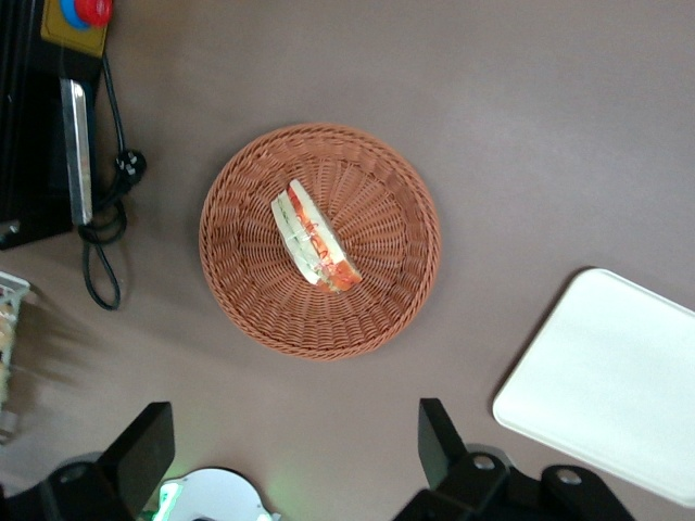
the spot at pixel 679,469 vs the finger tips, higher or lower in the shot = lower
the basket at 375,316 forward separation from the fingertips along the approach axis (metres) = 0.390
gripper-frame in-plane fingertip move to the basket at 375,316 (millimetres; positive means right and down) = (47, 80)
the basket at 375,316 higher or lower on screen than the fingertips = higher
